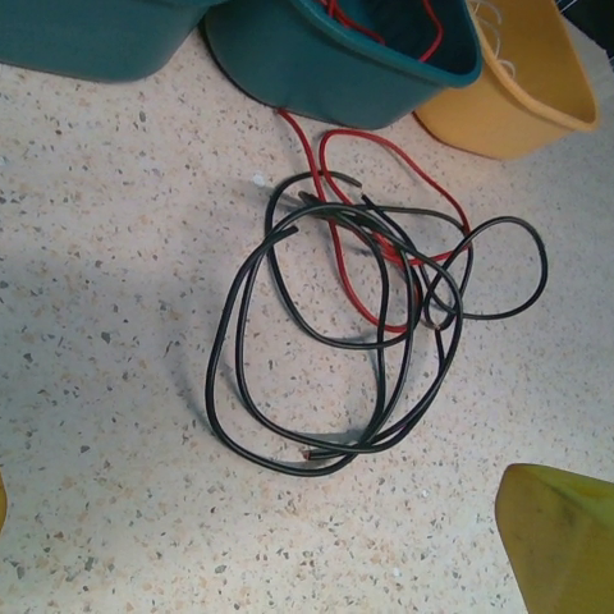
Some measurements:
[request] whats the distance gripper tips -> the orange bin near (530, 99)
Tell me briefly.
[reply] Something like 32.1 cm.
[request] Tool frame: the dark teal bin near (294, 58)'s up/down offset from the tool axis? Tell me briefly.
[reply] Around 7.1 cm up, I think.
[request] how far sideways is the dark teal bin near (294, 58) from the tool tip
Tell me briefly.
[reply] Looks like 2.0 cm right.
